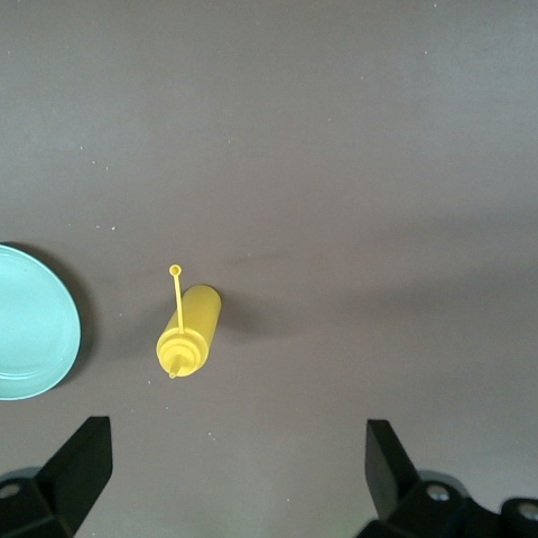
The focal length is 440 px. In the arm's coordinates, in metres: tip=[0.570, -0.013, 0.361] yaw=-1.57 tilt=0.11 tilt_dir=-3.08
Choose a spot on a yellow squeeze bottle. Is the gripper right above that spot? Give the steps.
Yellow squeeze bottle: pixel (185, 341)
Where the gripper would land: (257, 253)
Error right in the image ≈ -0.062 m
Error up in the image ≈ -0.051 m
Image right, in the arm's axes = (cos(yaw), sin(yaw)) = (cos(-1.57), sin(-1.57)) = (0.001, -1.000)
Image up, in the arm's axes = (-sin(yaw), cos(yaw)) = (1.000, 0.001)
Move = error right * image right + error up * image up = -0.062 * (0.001, -1.000) + (-0.051) * (1.000, 0.001) = (-0.051, 0.062) m
New position = tip + move = (0.570, -0.013) + (-0.051, 0.062) = (0.519, 0.049) m
Distance to move = sqrt((-0.051)^2 + 0.062^2) = 0.080 m
Lined up (within 0.02 m)? 0.080 >= 0.02, so no
